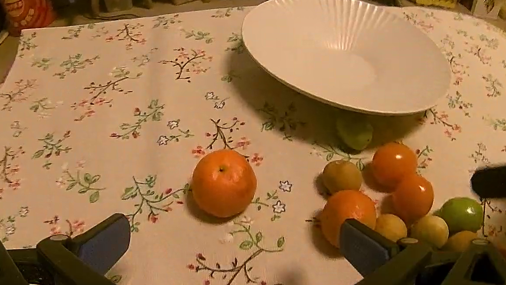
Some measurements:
1. If the picture stays fixed, which way must the frame move to put the red tomato near x=414, y=195 in the centre, right or left?
[A] right
[B] left
[A] right
2. If a robot asked for the item further right, in the camera's view, chose wrongly, which did it take, the orange near x=223, y=181 or the red tomato near x=414, y=195?
[A] the red tomato
[B] the orange
[B] the orange
3. If a tool sweeps the orange near x=223, y=181 leftward in the camera image, does the orange near x=223, y=181 get closer to the yellow-brown round fruit near x=341, y=175?
[A] no
[B] yes
[A] no
4. Suppose the lens faces north horizontally: is the white fluted plate near x=350, y=54 more to the east or west of the image centre?
[A] west
[B] east
[B] east
5. The white fluted plate near x=350, y=54 sits toward which compass direction, east or west, if this photo was taken with the camera level and looking south?
[A] east
[B] west
[B] west
